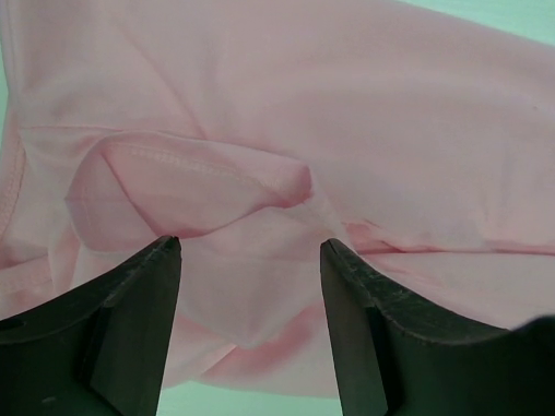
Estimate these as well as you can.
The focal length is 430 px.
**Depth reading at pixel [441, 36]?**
0.219 meters

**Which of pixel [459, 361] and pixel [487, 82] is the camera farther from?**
pixel [487, 82]

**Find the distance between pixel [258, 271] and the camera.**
0.236 meters

